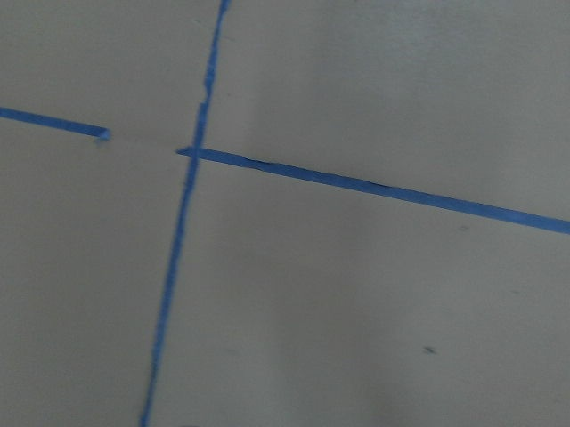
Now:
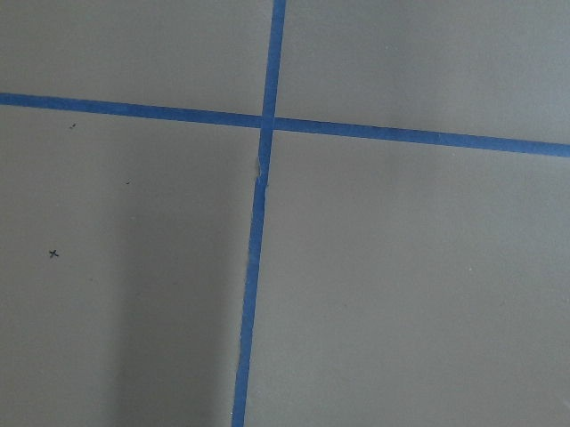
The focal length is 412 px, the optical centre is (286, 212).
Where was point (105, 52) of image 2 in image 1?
[500, 159]
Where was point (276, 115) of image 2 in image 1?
out of view
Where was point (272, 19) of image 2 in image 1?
out of view
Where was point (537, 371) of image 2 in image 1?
out of view
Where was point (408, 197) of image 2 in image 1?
out of view
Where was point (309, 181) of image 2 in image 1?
out of view
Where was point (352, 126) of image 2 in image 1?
out of view
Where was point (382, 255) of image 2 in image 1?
out of view
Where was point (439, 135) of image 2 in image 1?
out of view
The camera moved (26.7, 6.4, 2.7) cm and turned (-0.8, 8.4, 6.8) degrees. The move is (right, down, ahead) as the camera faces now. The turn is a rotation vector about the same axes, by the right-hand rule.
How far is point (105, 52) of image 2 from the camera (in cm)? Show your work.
Match in image 1: (500, 159)
Lens distortion: small
Without the rotation = (500, 159) rotated by (0.8, -8.4, -6.8) degrees = (421, 136)
Parallax in x = 421 - 105 = 316 px
Pixels from centre = 421 - 286 = 135 px
Depth = (focal length · move right - pixels from centre · move ahead) / parallax = (412 · 26.7 - 135 · 2.7) / 316 = (11000.4 - 364.5) / 316 = 10635.9 / 316 = 33.7 cm
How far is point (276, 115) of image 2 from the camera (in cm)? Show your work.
Match in image 1: out of view, so can't triangulate
Estimated depth ≈ 33.6 cm
